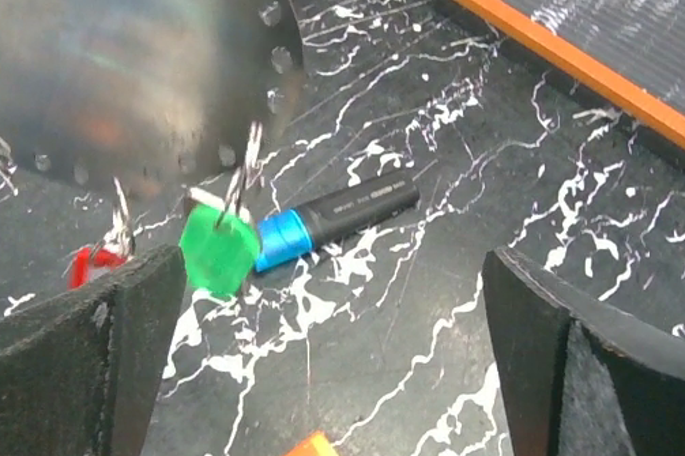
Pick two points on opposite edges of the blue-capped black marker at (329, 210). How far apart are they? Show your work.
Real size ~ 2.5 cm
Endpoints: (324, 196), (340, 238)
Apparent size = sqrt((340 - 324)**2 + (238 - 196)**2) = 45 px
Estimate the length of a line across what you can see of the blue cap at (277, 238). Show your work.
Real size ~ 2.5 cm
Endpoints: (269, 218), (286, 261)
Apparent size = sqrt((286 - 269)**2 + (261 - 218)**2) = 46 px
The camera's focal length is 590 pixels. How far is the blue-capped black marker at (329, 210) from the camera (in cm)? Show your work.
Distance = focal length * real size / apparent size = 590 * 2.5 / 45 = 32.8 cm
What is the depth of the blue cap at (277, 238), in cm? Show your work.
Distance = focal length * real size / apparent size = 590 * 2.5 / 46 = 32.1 cm
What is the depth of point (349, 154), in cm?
36.9
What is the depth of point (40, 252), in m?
0.31
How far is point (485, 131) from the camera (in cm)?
39.0
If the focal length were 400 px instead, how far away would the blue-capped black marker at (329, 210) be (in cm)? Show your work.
Distance = focal length * real size / apparent size = 400 * 2.5 / 45 = 22.2 cm
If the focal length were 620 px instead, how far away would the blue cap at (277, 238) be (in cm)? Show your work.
Distance = focal length * real size / apparent size = 620 * 2.5 / 46 = 33.7 cm
